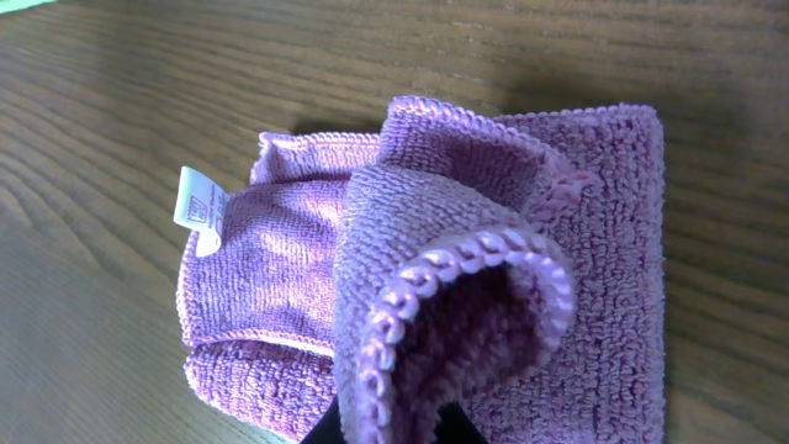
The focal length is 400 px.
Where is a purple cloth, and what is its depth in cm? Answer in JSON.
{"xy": [437, 263], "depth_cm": 6.8}
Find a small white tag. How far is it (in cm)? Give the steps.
Pixel: (201, 202)
Opposite edges: (176, 209), (223, 215)
Apparent span = √((223 − 176)² + (215 − 209)²) = 47 px
Real span ≈ 1.8 cm
Distance from the camera = focal length × real span / apparent span = 400 × 1.8 / 47 = 15.3 cm
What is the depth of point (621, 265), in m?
0.109
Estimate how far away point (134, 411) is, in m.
0.202
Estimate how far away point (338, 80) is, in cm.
16.7
